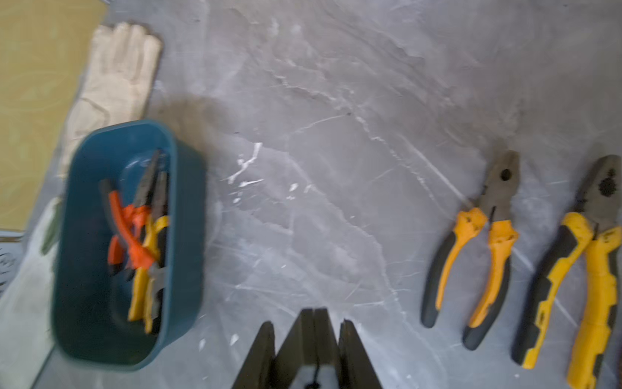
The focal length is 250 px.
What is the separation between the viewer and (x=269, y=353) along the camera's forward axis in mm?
75

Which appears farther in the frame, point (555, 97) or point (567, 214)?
point (555, 97)

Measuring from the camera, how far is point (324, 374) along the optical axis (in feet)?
0.206

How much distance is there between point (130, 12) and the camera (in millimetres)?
412

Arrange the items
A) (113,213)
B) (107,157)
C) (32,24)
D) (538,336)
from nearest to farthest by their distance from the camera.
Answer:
(538,336) → (113,213) → (107,157) → (32,24)

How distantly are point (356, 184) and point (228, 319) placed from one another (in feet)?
0.674

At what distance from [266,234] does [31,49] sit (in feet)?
1.529

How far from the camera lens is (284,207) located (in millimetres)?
291

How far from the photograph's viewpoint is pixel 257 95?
1.059 ft

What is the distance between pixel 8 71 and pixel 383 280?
0.595 meters

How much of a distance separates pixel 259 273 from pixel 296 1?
328 mm

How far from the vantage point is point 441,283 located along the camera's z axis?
8.90 inches

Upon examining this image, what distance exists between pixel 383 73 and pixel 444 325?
248mm

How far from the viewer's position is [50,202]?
0.387 meters

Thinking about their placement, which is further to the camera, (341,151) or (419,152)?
(341,151)

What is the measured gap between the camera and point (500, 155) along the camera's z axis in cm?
24.7

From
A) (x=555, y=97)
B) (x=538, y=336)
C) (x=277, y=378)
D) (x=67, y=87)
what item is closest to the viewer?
(x=277, y=378)

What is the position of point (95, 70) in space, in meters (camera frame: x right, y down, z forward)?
(-0.354, -0.190, 0.398)

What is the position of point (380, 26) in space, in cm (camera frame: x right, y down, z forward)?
(8.0, -18.4, 29.7)

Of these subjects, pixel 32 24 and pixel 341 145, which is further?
pixel 32 24

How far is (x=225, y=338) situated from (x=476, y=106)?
355 millimetres

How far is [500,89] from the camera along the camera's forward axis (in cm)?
25.6

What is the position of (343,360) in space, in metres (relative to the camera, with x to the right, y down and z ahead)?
(0.009, 0.043, 0.071)
